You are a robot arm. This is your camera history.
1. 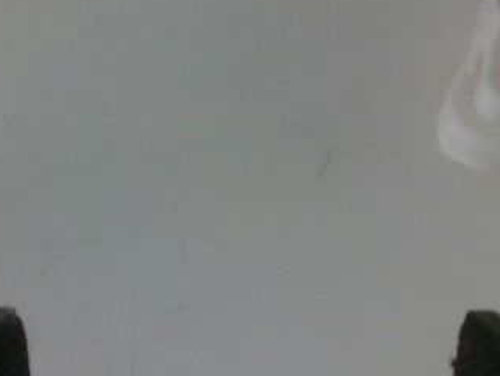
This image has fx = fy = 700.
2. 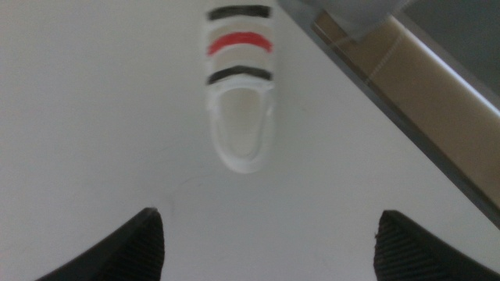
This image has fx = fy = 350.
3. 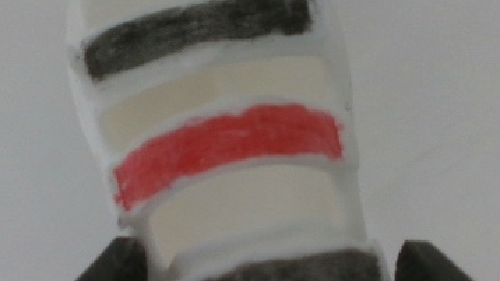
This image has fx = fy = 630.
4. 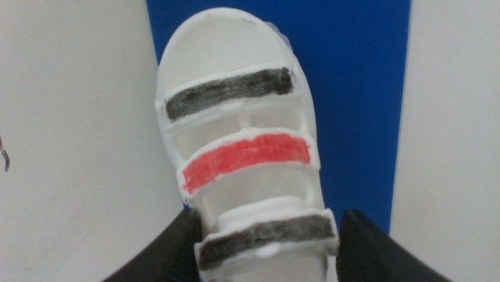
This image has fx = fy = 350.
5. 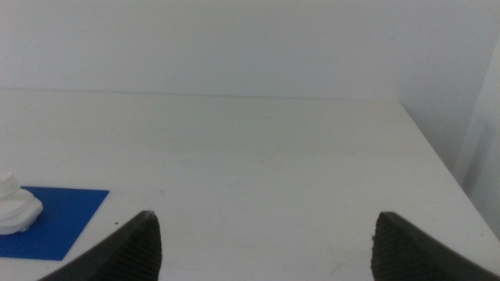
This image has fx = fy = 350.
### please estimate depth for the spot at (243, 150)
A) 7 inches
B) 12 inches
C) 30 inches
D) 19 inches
D

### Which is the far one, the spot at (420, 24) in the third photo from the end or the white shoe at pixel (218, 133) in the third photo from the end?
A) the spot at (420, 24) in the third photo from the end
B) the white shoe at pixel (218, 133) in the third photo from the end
A

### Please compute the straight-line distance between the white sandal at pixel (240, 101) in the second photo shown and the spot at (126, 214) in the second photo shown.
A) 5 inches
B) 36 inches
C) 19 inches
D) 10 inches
A

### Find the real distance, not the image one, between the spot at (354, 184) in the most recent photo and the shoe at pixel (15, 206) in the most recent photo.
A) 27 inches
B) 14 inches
B

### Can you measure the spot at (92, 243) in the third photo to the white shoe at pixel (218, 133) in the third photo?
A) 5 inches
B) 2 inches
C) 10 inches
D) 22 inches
A

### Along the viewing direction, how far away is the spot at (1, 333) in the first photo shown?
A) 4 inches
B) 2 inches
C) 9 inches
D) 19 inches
A

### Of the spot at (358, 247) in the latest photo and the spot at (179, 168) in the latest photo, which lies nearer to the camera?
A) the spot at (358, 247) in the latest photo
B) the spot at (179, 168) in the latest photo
A

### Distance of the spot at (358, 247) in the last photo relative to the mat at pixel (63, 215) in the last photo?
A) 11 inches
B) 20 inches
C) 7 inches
A

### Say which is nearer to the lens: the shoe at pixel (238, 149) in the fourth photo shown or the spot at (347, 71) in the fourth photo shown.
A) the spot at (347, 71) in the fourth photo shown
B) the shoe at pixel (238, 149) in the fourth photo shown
B

